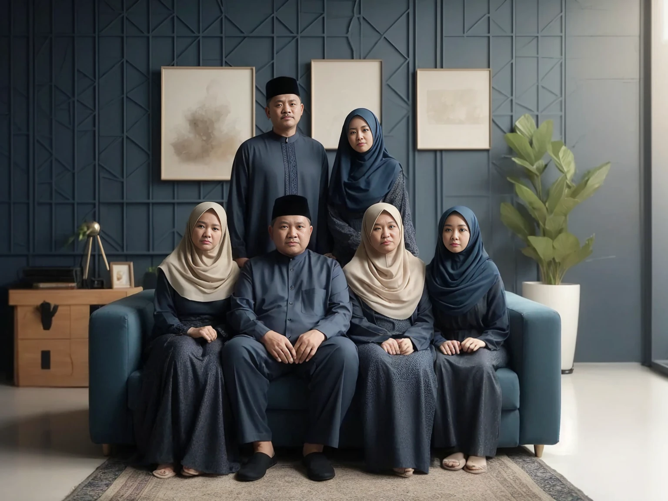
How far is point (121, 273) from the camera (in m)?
4.379
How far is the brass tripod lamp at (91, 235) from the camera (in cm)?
437.1
